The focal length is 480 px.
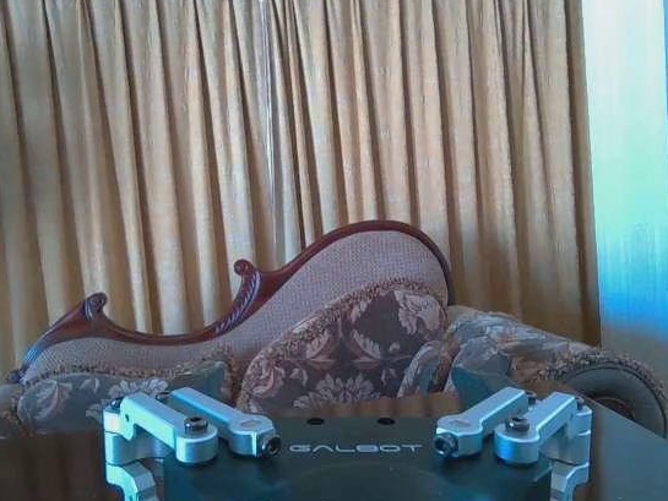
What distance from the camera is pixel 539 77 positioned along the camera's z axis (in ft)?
8.507

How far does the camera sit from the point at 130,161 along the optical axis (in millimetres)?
2285

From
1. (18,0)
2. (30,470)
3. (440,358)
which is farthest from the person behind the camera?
(18,0)

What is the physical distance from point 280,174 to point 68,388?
4.404 feet

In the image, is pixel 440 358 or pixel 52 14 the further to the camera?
pixel 52 14

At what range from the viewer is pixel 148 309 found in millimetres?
2314

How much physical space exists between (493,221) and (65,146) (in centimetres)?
217.6

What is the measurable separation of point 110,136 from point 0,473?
2048mm

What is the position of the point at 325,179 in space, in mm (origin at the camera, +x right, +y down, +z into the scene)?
(-45, -358, 2445)

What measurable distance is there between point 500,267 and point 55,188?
226.7 centimetres

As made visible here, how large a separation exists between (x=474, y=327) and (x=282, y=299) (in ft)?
2.333

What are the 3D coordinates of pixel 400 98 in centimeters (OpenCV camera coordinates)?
(33.7, -77.6, 249.0)

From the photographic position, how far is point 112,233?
7.519 ft

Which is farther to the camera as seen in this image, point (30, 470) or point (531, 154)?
point (531, 154)

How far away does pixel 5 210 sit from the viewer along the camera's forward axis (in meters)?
2.227

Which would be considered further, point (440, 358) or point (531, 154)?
point (531, 154)

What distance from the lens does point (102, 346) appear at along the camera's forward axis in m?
1.724

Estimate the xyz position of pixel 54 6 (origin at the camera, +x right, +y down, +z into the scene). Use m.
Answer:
(-1.317, -1.151, 2.230)

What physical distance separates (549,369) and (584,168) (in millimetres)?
1845

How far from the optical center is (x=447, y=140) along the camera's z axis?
8.269 ft

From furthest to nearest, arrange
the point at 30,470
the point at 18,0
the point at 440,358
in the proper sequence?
the point at 18,0, the point at 440,358, the point at 30,470

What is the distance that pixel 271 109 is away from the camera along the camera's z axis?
2365 mm

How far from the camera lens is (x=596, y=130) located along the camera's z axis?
83.76 inches
